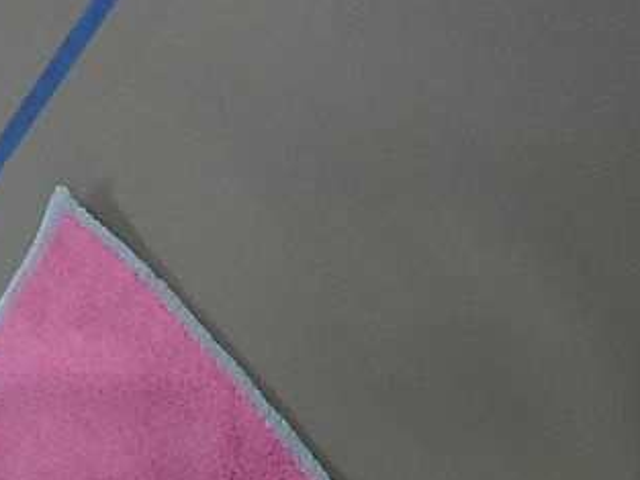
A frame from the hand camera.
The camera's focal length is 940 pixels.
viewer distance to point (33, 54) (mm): 348
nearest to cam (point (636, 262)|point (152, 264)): point (636, 262)
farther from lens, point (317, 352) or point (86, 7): point (86, 7)
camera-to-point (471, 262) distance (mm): 260
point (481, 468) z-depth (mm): 259
